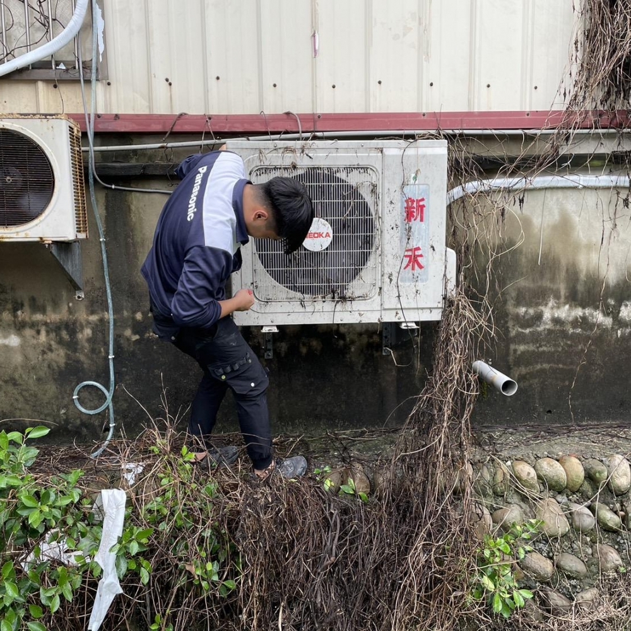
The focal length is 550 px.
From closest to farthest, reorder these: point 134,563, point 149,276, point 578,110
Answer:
point 134,563 → point 149,276 → point 578,110

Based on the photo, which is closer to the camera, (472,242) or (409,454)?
(409,454)

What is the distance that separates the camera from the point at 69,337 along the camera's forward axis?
12.2 ft

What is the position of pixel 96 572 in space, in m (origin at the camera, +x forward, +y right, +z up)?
(2.46, -0.97, -1.14)

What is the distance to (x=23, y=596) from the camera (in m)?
2.36

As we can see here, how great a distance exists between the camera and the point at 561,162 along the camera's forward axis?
3.85 m

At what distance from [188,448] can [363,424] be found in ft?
4.52

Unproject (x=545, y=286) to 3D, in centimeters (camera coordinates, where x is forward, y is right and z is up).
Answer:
(396, 165, 21)

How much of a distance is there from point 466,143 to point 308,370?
6.20 feet

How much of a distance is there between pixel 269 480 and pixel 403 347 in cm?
145

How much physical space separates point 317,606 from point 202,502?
2.44ft

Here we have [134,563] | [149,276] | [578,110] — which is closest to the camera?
[134,563]

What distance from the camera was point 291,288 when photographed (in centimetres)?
325

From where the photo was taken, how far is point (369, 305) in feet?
10.9

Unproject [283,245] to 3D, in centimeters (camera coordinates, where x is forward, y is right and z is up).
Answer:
(320, -19, 40)

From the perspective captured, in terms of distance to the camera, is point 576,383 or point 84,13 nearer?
point 84,13

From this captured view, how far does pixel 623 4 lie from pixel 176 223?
10.6 feet

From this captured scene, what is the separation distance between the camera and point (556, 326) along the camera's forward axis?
4.01 m

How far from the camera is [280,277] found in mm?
3234

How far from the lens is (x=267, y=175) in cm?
317

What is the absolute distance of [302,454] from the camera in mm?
3627

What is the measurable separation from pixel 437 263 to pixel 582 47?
6.17 ft

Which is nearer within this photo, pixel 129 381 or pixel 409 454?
pixel 409 454
